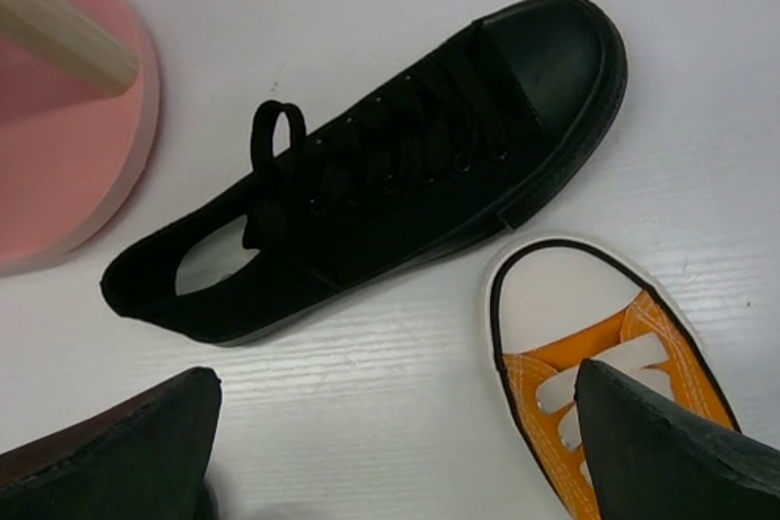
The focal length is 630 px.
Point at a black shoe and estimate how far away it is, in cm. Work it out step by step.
Position in the image: (448, 158)
Edge pixels: (103, 288), (624, 64)
Size in the image = √((624 − 103)² + (288 − 64)²) = 567 px
Physical size ≈ 24.3 cm
Depth = focal length × physical size ÷ size in the image = 630 × 24.3 ÷ 567 = 27.0 cm
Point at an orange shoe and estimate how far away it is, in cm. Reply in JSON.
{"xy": [566, 304], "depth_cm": 25.4}
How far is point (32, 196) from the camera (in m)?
0.332
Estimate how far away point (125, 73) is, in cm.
32.0
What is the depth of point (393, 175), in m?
0.261
